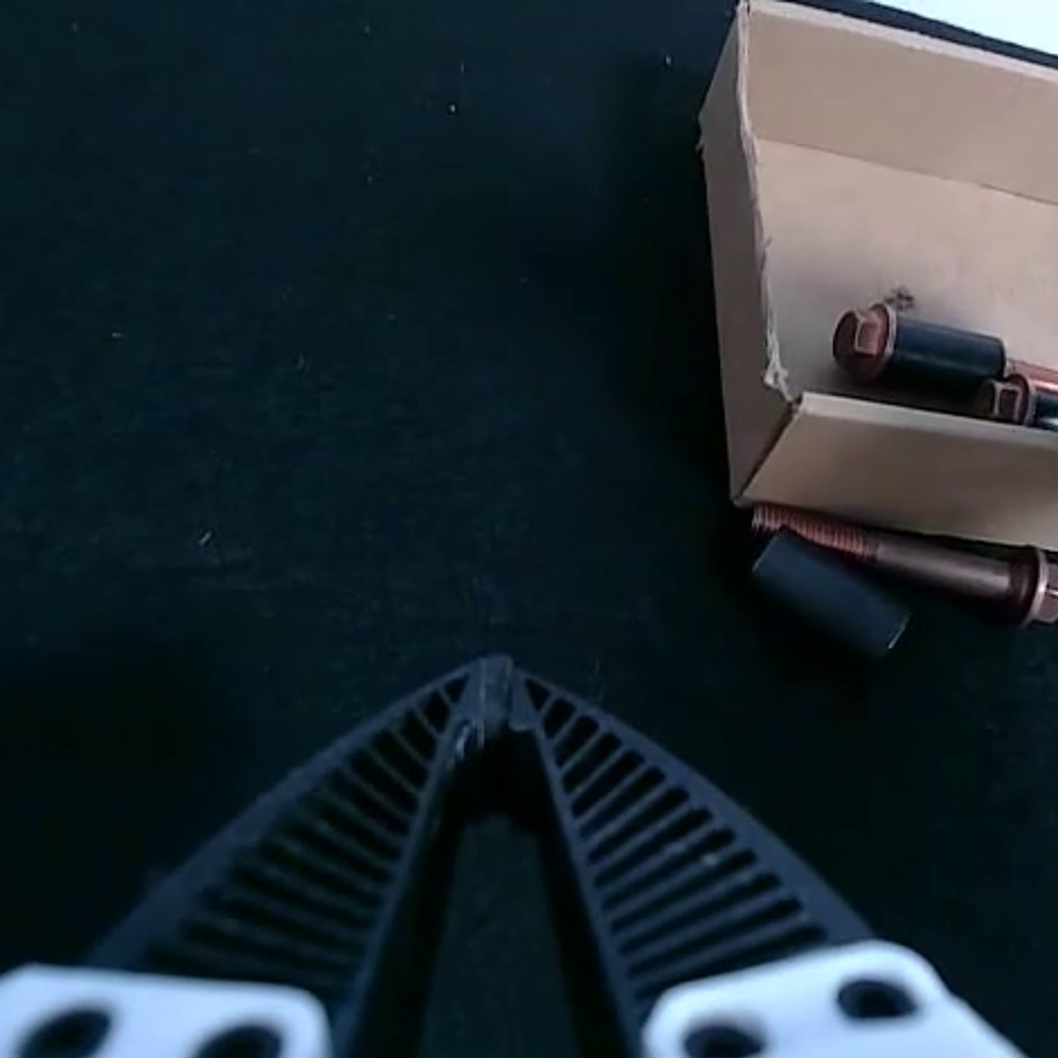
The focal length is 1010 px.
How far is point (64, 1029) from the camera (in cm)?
7.2
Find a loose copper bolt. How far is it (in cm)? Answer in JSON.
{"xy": [910, 561], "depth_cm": 22.8}
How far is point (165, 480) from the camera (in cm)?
20.7
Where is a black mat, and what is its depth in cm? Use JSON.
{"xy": [237, 338], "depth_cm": 23.0}
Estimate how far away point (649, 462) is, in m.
0.235
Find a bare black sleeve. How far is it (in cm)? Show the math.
Position in the image: (825, 590)
Edge pixels: (763, 549), (898, 639)
Span in the image = sqrt((898 - 763)^2 + (639 - 549)^2) = 162 px
Actual span ≈ 3.4 cm
Depth = focal length * actual span / span in the image = 1010 * 3.4 / 162 = 21.2 cm
